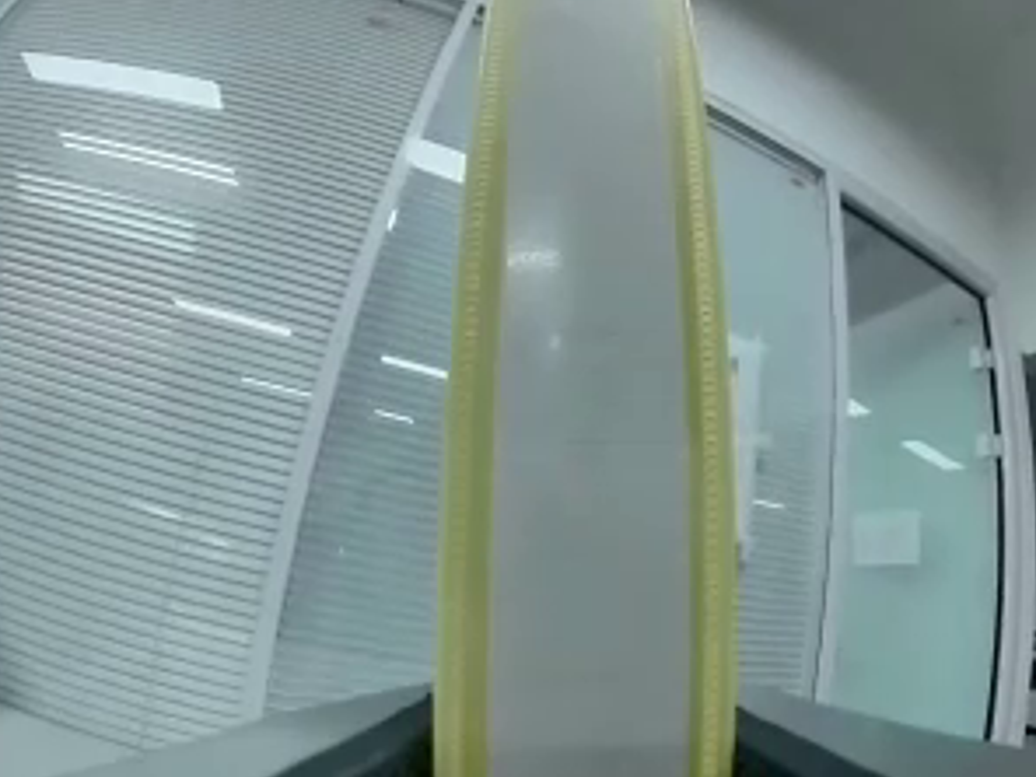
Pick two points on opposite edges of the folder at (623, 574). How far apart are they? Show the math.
Real span ~ 3.9 cm
Edge pixels: (442, 574), (736, 574)
Span in the image = 736 - 442 = 294 px
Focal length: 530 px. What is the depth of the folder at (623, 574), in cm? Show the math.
Depth = focal length * real span / span in the image = 530 * 3.9 / 294 = 7.0 cm
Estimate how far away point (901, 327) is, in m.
1.509
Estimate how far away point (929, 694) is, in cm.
127.7
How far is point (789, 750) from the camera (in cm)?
6.1
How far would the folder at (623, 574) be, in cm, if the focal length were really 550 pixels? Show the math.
Depth = focal length * real span / span in the image = 550 * 3.9 / 294 = 7.3 cm
